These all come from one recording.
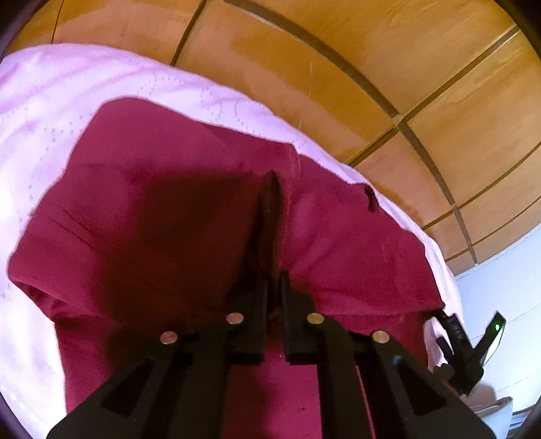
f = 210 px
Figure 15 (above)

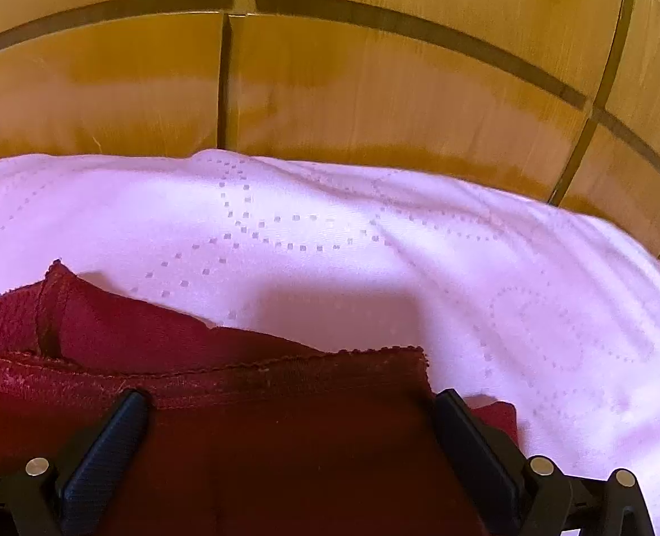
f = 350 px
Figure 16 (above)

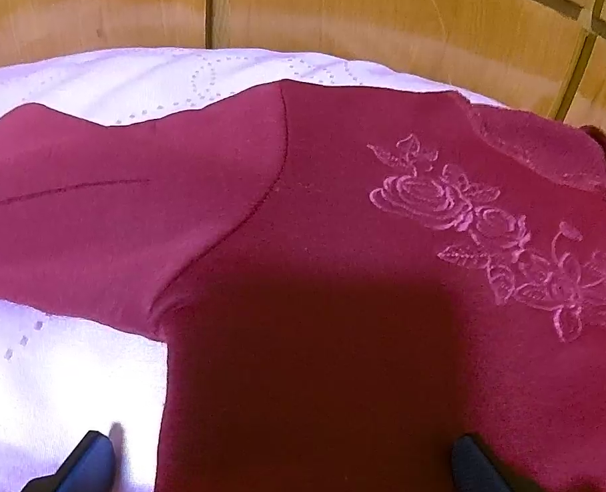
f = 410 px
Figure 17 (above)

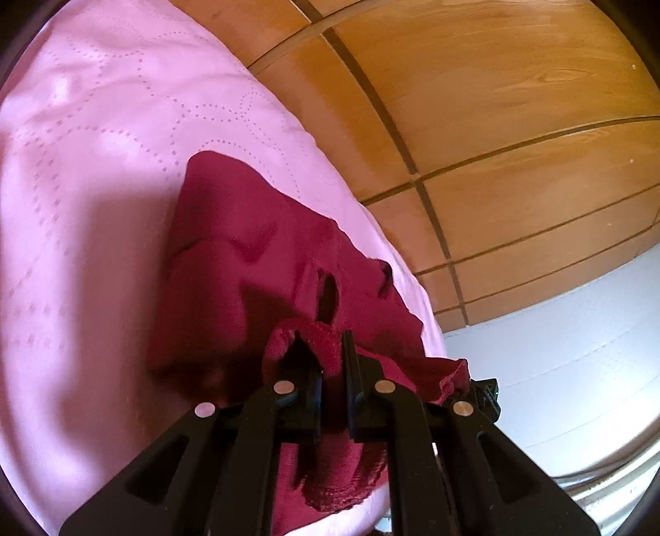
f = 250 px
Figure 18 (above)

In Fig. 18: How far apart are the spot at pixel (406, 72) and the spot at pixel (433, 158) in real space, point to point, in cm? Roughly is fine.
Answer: ~20 cm.
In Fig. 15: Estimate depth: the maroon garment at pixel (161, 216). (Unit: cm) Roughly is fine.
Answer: ~10 cm.
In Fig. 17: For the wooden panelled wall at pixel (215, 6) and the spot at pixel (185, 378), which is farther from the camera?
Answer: The wooden panelled wall at pixel (215, 6).
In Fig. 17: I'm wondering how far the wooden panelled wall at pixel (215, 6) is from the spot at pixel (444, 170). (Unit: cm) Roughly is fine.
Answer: ~32 cm.
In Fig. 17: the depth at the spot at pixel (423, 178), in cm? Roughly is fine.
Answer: ~19 cm.
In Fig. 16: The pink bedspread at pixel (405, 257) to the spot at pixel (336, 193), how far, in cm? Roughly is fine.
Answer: ~7 cm.
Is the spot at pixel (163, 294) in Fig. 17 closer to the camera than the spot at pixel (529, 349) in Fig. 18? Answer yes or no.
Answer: Yes.
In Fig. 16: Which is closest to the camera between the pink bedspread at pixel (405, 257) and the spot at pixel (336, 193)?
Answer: The pink bedspread at pixel (405, 257).
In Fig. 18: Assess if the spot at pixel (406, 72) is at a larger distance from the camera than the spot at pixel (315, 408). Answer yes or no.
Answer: Yes.
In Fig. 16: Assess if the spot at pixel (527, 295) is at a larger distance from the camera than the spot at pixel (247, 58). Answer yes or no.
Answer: No.
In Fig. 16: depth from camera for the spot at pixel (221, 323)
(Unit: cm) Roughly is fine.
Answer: ~15 cm.
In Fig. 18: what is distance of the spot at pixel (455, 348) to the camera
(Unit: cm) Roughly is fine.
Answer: ~132 cm.
